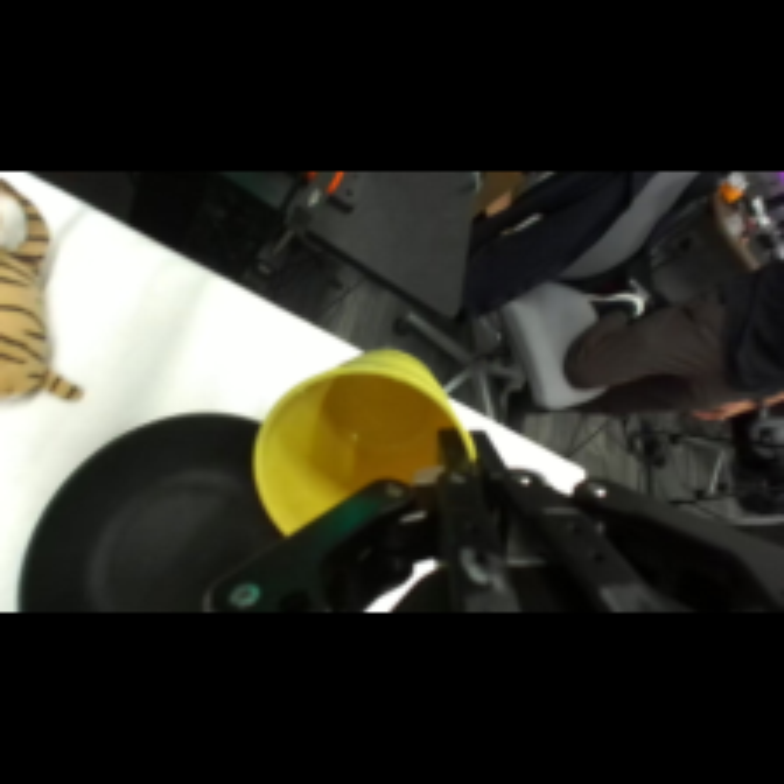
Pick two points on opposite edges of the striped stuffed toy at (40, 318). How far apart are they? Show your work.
Real size ≈ 11.0 cm
Edge pixels: (40, 215), (40, 390)
Apparent size = 390 - 215 = 175 px
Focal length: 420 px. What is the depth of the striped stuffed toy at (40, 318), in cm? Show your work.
Distance from the camera = focal length · real size / apparent size = 420 · 11.0 / 175 = 26.4 cm
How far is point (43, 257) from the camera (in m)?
0.259
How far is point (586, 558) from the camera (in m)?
0.080
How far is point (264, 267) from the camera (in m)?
0.455
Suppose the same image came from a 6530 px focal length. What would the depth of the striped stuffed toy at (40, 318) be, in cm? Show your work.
Distance from the camera = focal length · real size / apparent size = 6530 · 11.0 / 175 = 410.5 cm
